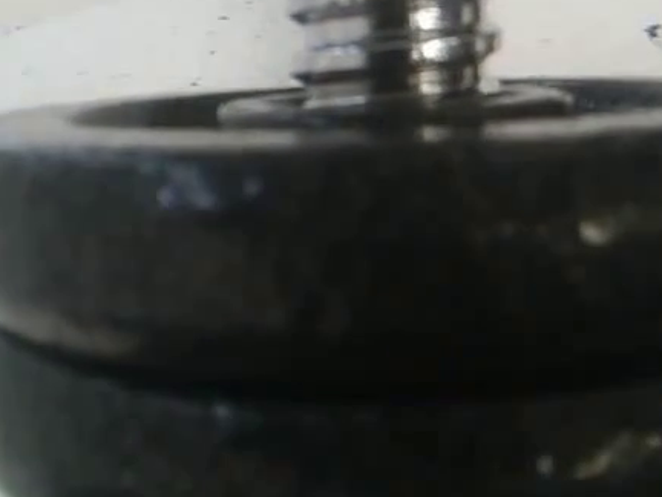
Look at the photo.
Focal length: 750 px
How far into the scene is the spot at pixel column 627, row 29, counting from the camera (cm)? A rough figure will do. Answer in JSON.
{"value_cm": 17}
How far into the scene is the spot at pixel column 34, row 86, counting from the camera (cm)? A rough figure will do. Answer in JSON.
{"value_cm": 20}
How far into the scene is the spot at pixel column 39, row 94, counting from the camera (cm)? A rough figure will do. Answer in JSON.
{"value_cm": 20}
